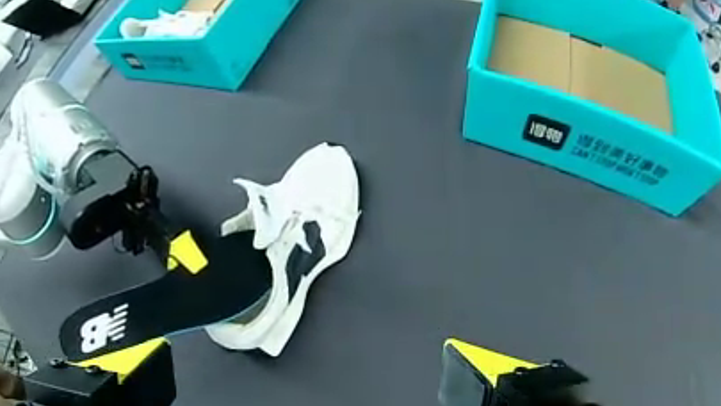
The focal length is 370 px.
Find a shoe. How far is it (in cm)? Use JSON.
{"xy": [303, 218], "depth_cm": 42.6}
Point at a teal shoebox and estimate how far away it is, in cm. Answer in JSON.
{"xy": [588, 75], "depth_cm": 45.9}
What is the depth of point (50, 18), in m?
1.089
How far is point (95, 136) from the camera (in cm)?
39.2
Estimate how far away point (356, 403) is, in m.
0.398
